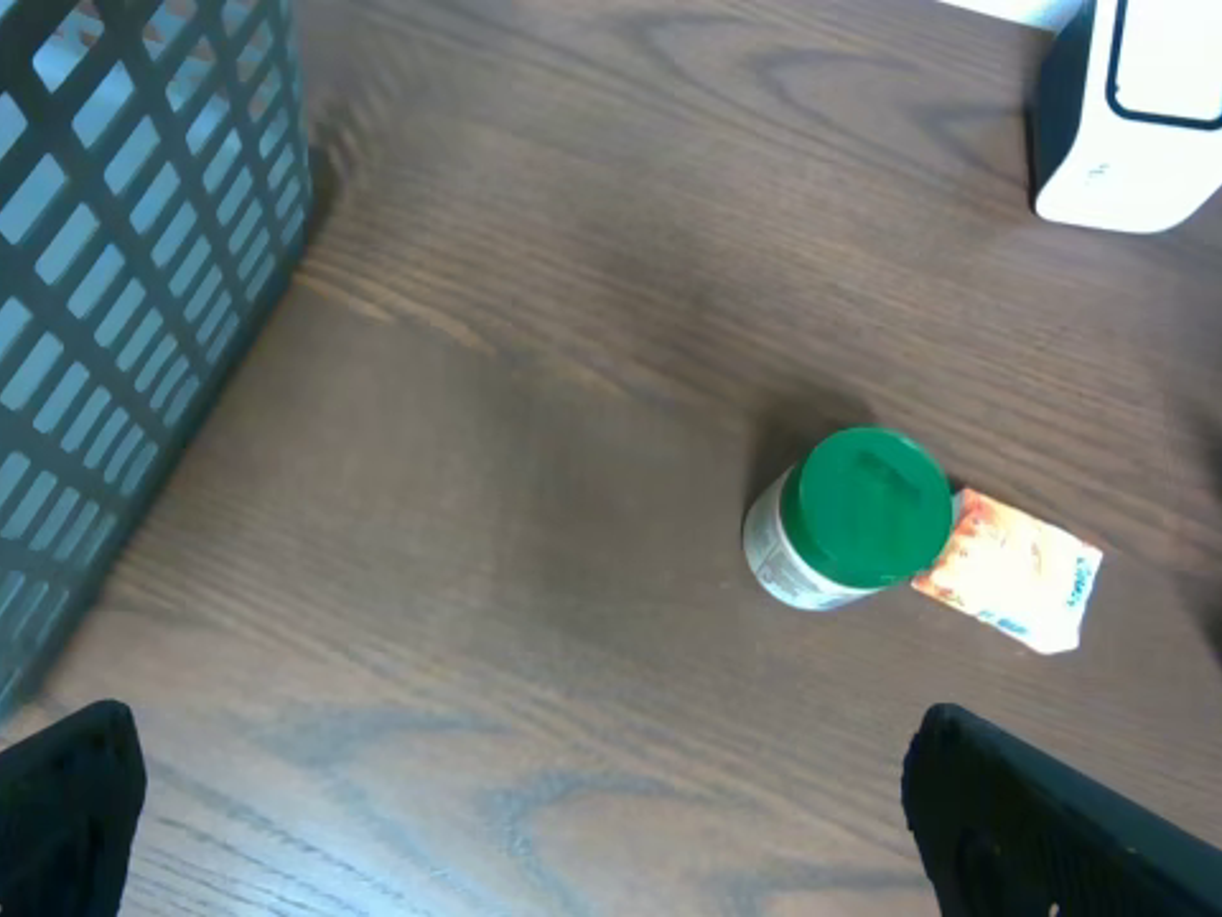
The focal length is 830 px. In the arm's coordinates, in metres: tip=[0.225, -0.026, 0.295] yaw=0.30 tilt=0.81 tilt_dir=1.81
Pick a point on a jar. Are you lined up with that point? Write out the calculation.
Jar: at (849, 523)
Going straight down, the gripper lands at: (473, 760)
Error right in the picture ≈ 0.150 m
Error up in the picture ≈ 0.093 m
Picture right, in the arm's axes = (cos(yaw), sin(yaw)) = (cos(0.30), sin(0.30)) = (0.955, 0.296)
Picture up, in the arm's axes = (-sin(yaw), cos(yaw)) = (-0.296, 0.955)
Move = error right × picture right + error up × picture up = 0.150 × (0.955, 0.296) + 0.093 × (-0.296, 0.955) = (0.116, 0.133) m
New position = tip + move = (0.225, -0.026) + (0.116, 0.133) = (0.341, 0.107) m
Distance to move = √(0.116² + 0.133²) = 0.176 m
Lined up (within 0.02 m)? 0.176 ≥ 0.02, so no
